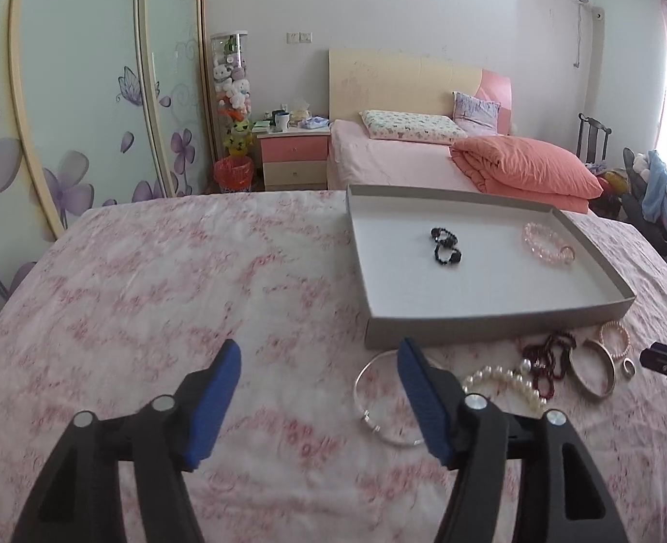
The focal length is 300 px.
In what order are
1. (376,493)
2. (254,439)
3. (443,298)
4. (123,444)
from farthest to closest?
(443,298), (254,439), (376,493), (123,444)

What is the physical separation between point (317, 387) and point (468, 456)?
139 mm

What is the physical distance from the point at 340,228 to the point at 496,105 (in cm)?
230.9

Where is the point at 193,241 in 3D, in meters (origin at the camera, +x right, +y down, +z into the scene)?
(-0.157, -0.034, 0.307)

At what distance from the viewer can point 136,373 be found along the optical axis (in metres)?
0.176

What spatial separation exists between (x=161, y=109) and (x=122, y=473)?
5.217 ft

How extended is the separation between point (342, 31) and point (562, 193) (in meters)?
1.724

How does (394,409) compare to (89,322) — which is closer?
(394,409)

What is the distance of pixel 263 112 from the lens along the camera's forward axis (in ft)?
6.280

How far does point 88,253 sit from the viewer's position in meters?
0.286

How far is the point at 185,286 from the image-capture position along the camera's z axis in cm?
25.2

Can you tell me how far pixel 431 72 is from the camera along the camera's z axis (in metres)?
1.727

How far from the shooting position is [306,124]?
177.4cm

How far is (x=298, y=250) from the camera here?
298 millimetres

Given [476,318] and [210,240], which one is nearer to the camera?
[476,318]

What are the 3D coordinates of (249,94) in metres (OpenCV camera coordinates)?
(-0.570, -1.225, 1.739)

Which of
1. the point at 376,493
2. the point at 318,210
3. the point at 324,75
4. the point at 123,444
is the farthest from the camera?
the point at 324,75

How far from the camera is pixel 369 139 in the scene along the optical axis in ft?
5.333

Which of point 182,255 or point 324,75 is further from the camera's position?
point 324,75

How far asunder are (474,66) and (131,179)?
2.430 metres

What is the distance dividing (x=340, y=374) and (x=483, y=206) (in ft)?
0.991

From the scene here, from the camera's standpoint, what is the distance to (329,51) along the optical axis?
162.7 centimetres

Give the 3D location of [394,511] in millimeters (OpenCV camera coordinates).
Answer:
(35, 131, 121)
